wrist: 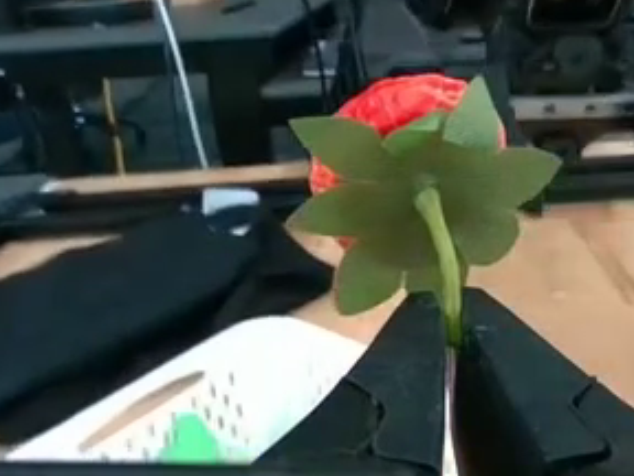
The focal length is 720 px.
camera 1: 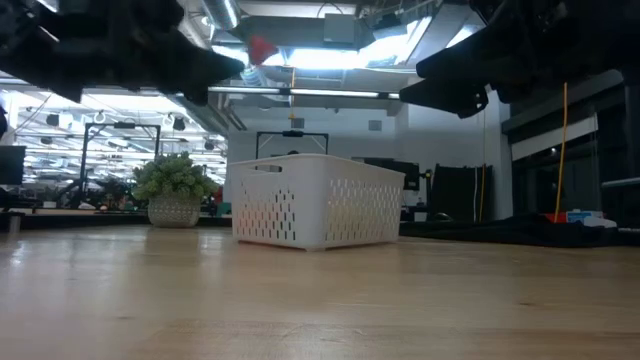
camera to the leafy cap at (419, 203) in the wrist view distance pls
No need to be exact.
around 10 centimetres
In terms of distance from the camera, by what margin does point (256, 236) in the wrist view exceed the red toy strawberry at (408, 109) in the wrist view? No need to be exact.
around 48 centimetres
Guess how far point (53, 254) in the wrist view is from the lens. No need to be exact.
around 67 centimetres
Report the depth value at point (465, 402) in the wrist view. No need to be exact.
around 8 centimetres
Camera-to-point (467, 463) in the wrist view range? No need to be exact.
around 9 centimetres
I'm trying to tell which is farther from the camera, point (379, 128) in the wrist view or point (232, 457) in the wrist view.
point (232, 457) in the wrist view
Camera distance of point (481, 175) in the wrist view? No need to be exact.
around 11 centimetres
